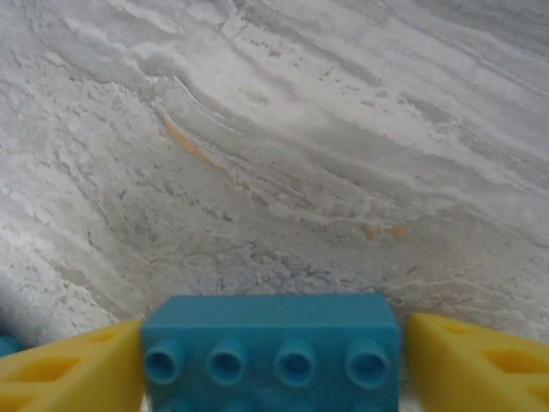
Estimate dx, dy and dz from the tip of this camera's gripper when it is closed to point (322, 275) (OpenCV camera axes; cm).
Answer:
(1.2, -1.6, 0.2)

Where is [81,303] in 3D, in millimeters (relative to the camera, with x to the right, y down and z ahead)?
(-62, 31, 106)

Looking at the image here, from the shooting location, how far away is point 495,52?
0.082m

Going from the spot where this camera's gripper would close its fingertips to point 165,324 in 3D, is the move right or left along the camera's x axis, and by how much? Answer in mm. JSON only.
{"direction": "left", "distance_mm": 29}

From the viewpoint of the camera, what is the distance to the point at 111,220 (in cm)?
10.1

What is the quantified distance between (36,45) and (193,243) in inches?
2.86

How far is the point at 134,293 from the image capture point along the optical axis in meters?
0.103

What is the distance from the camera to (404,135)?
87mm

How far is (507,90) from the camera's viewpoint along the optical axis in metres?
0.083

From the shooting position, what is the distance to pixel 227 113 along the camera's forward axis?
0.302 ft

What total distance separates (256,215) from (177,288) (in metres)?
0.033

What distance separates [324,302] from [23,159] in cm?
9.9

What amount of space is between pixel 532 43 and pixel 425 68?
25 millimetres

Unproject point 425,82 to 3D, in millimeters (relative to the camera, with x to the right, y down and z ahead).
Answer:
(38, -31, 85)

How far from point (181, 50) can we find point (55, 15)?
0.126ft

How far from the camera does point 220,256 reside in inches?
3.87

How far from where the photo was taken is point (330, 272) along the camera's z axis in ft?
0.311

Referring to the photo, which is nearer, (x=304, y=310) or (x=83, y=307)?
(x=304, y=310)

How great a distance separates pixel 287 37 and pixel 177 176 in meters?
0.048

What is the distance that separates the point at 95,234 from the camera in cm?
10.2

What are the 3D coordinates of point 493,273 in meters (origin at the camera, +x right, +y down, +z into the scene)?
(0.059, 0.018, 0.090)

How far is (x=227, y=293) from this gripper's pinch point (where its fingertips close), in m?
0.019

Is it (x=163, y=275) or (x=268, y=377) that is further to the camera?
(x=163, y=275)

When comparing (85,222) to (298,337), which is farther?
(85,222)
